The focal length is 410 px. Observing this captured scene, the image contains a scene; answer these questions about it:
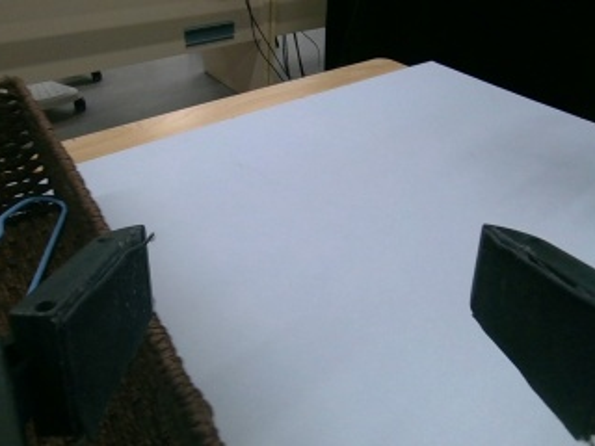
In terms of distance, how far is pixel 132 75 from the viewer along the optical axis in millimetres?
2036

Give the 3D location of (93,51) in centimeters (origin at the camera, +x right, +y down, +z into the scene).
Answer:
(-65.9, -55.7, 125.7)

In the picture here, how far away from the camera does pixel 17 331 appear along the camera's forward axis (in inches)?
2.35

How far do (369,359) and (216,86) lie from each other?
1928 mm

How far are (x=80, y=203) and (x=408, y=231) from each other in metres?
0.272

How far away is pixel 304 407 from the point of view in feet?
0.782

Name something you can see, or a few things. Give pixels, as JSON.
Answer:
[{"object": "hanger", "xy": [15, 223]}]

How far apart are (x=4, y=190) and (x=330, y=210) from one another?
27.6 cm

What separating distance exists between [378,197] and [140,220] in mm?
225

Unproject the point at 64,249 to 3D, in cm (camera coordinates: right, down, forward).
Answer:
(-18.3, 2.1, 30.4)

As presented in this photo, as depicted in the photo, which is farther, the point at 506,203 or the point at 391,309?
the point at 506,203

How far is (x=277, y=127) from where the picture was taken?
49.4 cm

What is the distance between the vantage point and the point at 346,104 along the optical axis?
1.816ft

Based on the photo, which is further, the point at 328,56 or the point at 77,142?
the point at 328,56

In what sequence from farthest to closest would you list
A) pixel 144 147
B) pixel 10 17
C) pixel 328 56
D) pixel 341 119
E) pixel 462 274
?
1. pixel 328 56
2. pixel 10 17
3. pixel 341 119
4. pixel 144 147
5. pixel 462 274

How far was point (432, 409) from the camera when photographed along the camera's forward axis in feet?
0.804

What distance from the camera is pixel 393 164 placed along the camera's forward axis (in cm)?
44.8

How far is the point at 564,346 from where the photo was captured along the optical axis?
7.5 centimetres
